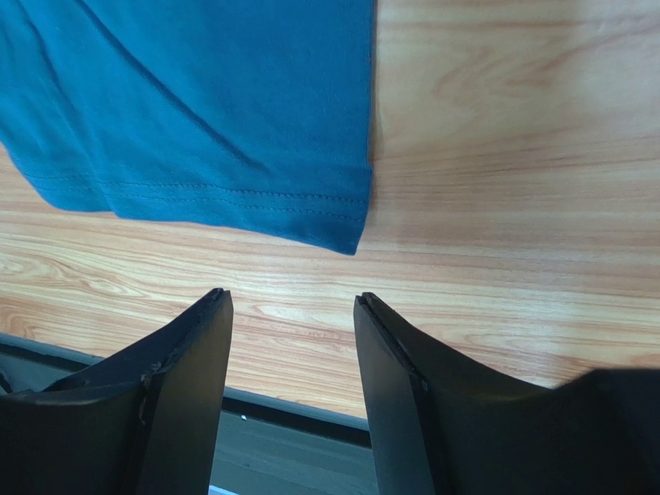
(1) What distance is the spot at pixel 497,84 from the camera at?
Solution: 4.8 inches
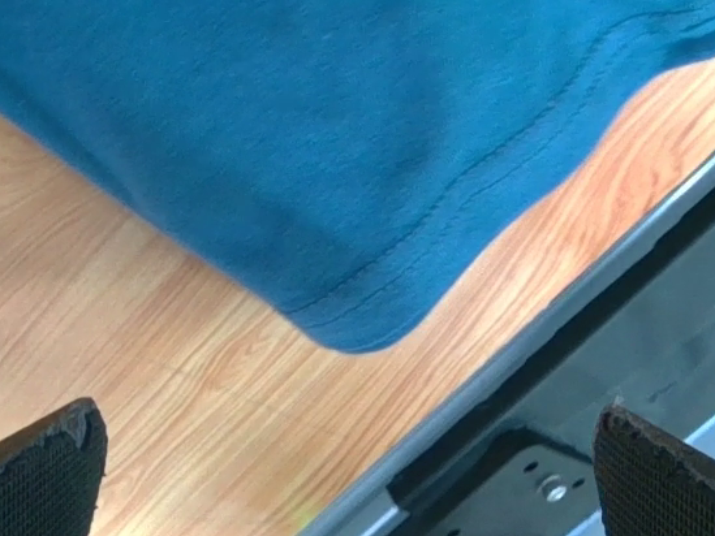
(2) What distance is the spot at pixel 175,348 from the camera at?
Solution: 8.0 inches
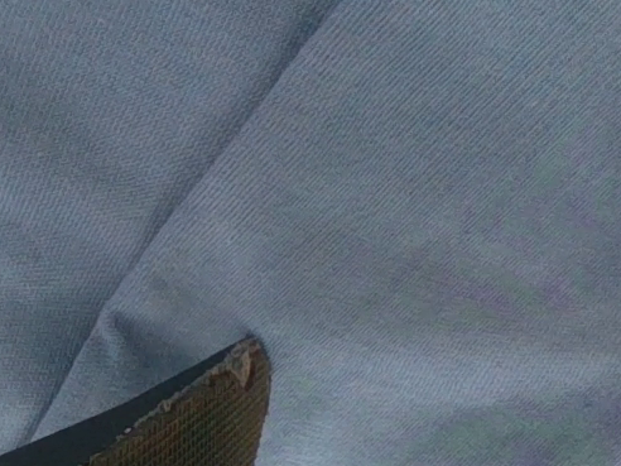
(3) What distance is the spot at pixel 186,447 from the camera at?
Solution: 4.6 inches
